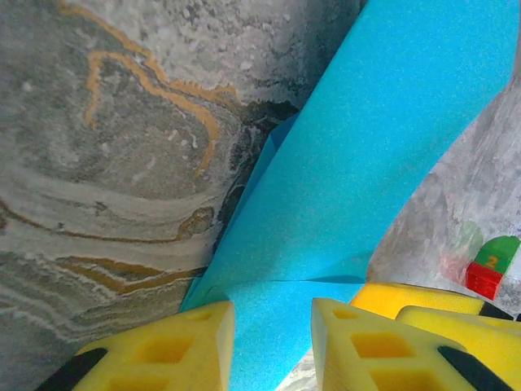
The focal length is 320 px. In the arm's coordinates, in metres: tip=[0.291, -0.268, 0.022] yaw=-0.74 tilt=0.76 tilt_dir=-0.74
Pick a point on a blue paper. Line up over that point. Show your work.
Blue paper: pixel (418, 65)
Spot straight below the gripper: (254, 304)
Error right in the picture ≈ 0.074 m
Error up in the picture ≈ 0.065 m
Picture right, in the arm's axes = (cos(yaw), sin(yaw)) = (cos(-0.74), sin(-0.74)) = (0.738, -0.674)
Picture up, in the arm's axes = (-sin(yaw), cos(yaw)) = (0.674, 0.738)
Move = error right × picture right + error up × picture up = 0.074 × (0.738, -0.674) + 0.065 × (0.674, 0.738) = (0.098, -0.002) m
Goal = tip + move = (0.291, -0.268) + (0.098, -0.002) = (0.389, -0.270) m
Distance to move = √(0.098² + (-0.002)²) = 0.098 m
Lined up before the move (within 0.02 m)? 0.098 ≥ 0.02, so no
